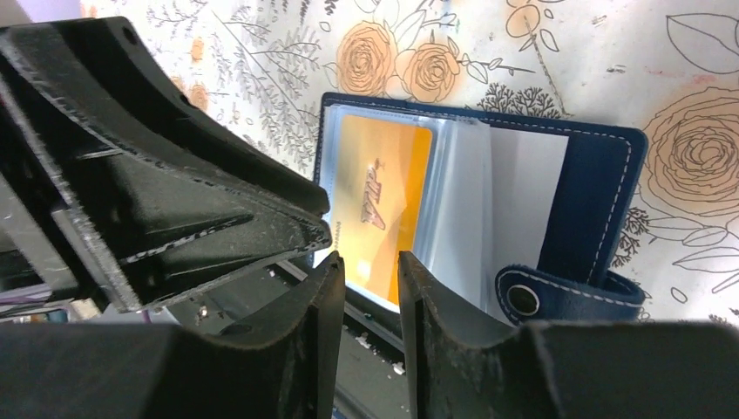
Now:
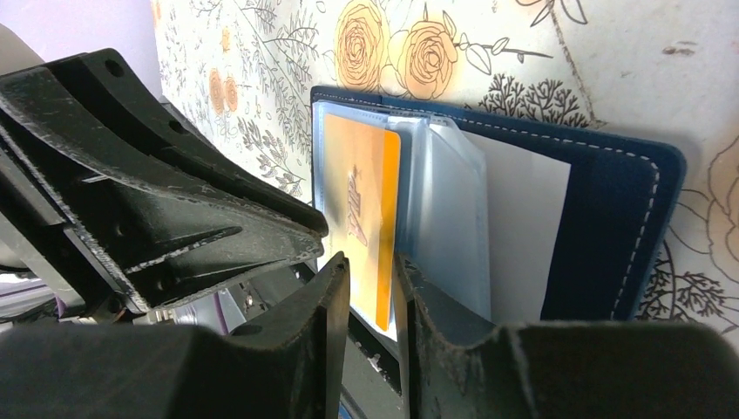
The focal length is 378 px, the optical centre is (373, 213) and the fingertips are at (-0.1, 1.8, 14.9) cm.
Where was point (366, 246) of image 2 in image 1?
[383, 230]
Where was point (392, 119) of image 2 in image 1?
[422, 118]
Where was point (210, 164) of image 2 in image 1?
[229, 141]
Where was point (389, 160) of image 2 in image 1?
[418, 151]
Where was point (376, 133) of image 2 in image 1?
[406, 130]
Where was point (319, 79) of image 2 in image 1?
[318, 87]
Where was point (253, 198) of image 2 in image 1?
[266, 186]
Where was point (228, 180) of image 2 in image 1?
[247, 163]
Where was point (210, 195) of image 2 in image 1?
[226, 180]
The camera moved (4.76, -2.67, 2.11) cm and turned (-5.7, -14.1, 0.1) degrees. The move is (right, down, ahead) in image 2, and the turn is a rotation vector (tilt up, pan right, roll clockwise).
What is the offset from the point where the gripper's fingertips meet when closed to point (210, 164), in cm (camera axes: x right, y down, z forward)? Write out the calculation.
In image 1: (229, 141)
Lens distortion: small
Corrected for the turn = (229, 141) rotated by (5.7, 14.1, -0.1) degrees = (326, 107)
Parallax in x = 326 − 210 = 116 px
Pixels from centre = 326 − 373 = -47 px
Depth = (focal length × move right − pixels from centre × move ahead) ÷ parallax = (378 × 4.76 − (-47) × 2.11) ÷ 116 = (1799.28 − (-99.17)) ÷ 116 = 1898.45 ÷ 116 = 16.4 cm
Right of the camera = (x − centre x) × depth ÷ focal length = (210 − 373) × 16.4 ÷ 378 = -7.1 cm
Down from the camera = (y − centre y) × depth ÷ focal length = (164 − 213) × 16.4 ÷ 378 = -2.1 cm
Offset = (right, down, depth) − fingertips = (-7.1, -2.1, 16.4) − (-0.1, 1.8, 14.9) = (-7.0, -3.9, 1.5) cm
Between the fingers? no
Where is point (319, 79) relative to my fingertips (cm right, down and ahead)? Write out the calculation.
In image 1: (318, 87)
Lens distortion: small
Corrected for the turn = (318, 87) rotated by (5.7, 14.1, -0.1) degrees = (411, 44)
Parallax in x = 411 − 319 = 92 px
Pixels from centre = 411 − 373 = 38 px
Depth = (focal length × move right − pixels from centre × move ahead) ÷ parallax = (378 × 4.76 − 38 × 2.11) ÷ 92 = (1799.28 − 80.18) ÷ 92 = 1719.1 ÷ 92 = 18.7 cm
Right of the camera = (x − centre x) × depth ÷ focal length = (319 − 373) × 18.7 ÷ 378 = -2.7 cm
Down from the camera = (y − centre y) × depth ÷ focal length = (79 − 213) × 18.7 ÷ 378 = -6.6 cm
Offset = (right, down, depth) − fingertips = (-2.7, -6.6, 18.7) − (-0.1, 1.8, 14.9) = (-2.6, -8.4, 3.8) cm
Between the fingers? no
